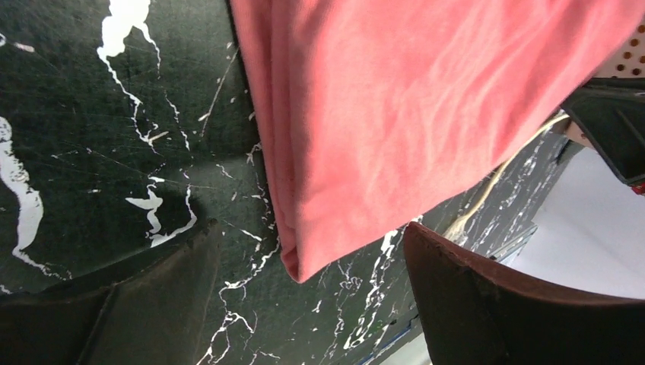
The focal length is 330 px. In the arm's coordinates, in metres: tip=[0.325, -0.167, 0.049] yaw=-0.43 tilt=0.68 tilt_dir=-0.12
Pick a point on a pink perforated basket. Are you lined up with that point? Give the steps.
Pink perforated basket: pixel (627, 54)
Going straight down, the gripper lands at: (297, 211)
Offset right in the picture ≈ 0.446 m
Offset up in the picture ≈ -0.008 m, after correcting for the viewing angle (in raw pixels, the point is above the landing spot)
Picture right, in the arm's axes = (cos(yaw), sin(yaw)) = (cos(-0.43), sin(-0.43)) = (0.909, -0.417)
Picture up, in the arm's axes = (-sin(yaw), cos(yaw)) = (0.417, 0.909)
Move = offset right × picture right + offset up × picture up = 0.446 × (0.909, -0.417) + (-0.008) × (0.417, 0.909) = (0.402, -0.193) m
Goal = tip + move = (0.325, -0.167) + (0.402, -0.193) = (0.727, -0.360) m
Length of the move = √(0.402² + (-0.193)²) = 0.446 m
Lined up (within 0.02 m)? 0.446 ≥ 0.02, so no
